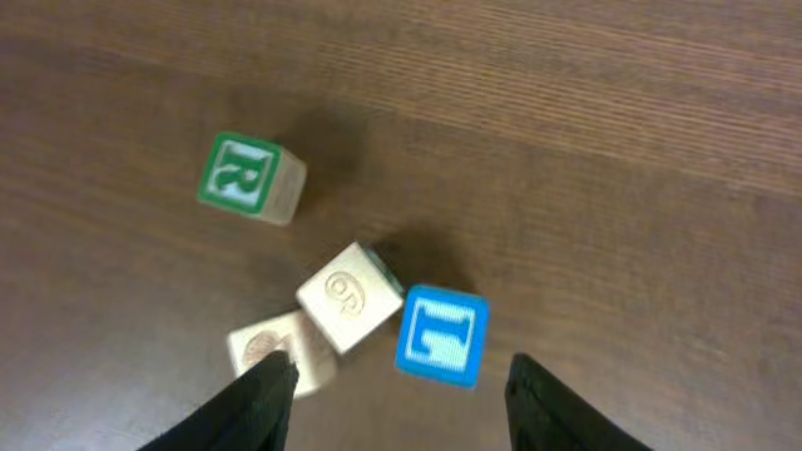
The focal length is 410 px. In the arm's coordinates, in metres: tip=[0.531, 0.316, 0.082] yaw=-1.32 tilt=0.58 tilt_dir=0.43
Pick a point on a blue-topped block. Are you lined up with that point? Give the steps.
Blue-topped block: pixel (446, 315)
Spot straight below the gripper: (414, 341)
Offset right in the image ≈ 0.012 m
Offset up in the image ≈ 0.009 m
Image right, in the arm's axes = (cos(yaw), sin(yaw)) = (cos(-1.32), sin(-1.32)) = (0.248, -0.969)
Image up, in the arm's axes = (-sin(yaw), cos(yaw)) = (0.969, 0.248)
Move = offset right · image right + offset up · image up = 0.012 · (0.248, -0.969) + 0.009 · (0.969, 0.248) = (0.012, -0.009) m
New position = tip + move = (0.531, 0.316) + (0.012, -0.009) = (0.543, 0.307) m
Length of the move = √(0.012² + (-0.009)²) = 0.015 m
Lined up (within 0.02 m)? 0.015 < 0.02, so yes
